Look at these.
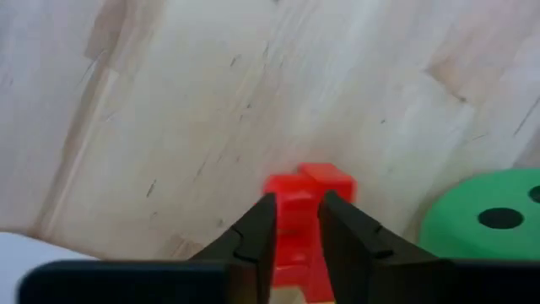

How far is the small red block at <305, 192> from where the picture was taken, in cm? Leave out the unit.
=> 11.5
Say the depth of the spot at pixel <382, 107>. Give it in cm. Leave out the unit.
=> 15.0
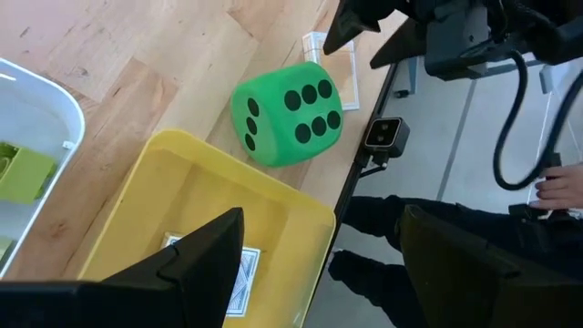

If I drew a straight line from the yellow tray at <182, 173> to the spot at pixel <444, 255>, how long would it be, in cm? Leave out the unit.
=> 23.7
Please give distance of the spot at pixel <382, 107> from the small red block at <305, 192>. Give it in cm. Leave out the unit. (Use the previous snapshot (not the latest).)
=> 7.2
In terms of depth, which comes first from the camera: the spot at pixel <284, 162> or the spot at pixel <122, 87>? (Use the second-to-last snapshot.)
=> spot at pixel <122, 87>
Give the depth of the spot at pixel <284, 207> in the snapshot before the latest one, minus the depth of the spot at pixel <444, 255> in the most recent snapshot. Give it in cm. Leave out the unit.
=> 3.6
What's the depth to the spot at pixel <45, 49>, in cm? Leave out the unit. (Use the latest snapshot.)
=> 21.0
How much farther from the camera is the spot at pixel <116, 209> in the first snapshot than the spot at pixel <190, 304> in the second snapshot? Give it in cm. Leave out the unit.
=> 7.3
